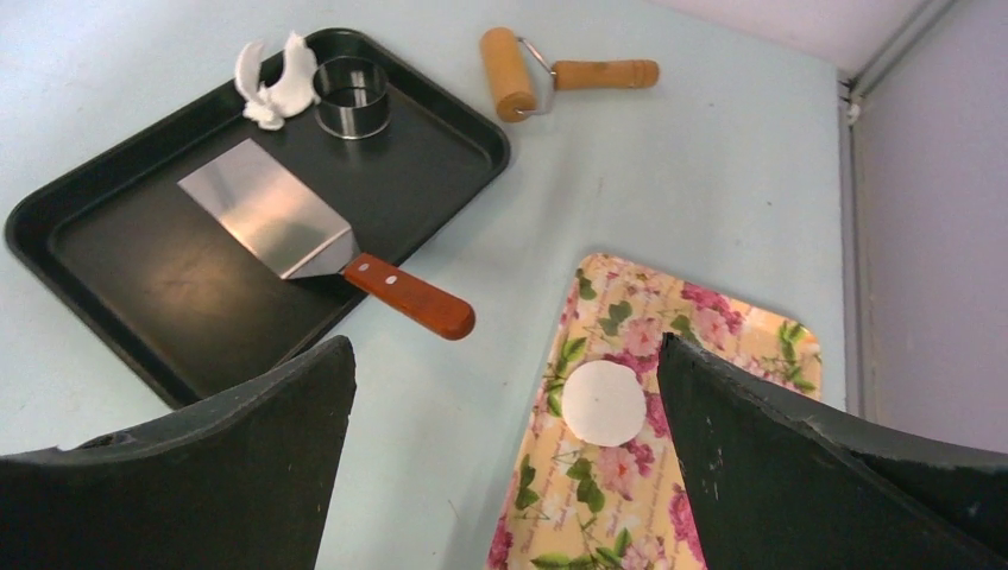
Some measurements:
To set a block down between the flat round white dough disc and the red-brown handle in the image, which side of the red-brown handle should it go on, right or left? -> right
Which way in the image would the flat round white dough disc need to slide to cover the red-brown handle, left or right? -> left
If pixels are streamed from the bottom row upward, does the flat round white dough disc arrive before the red-brown handle? -> yes
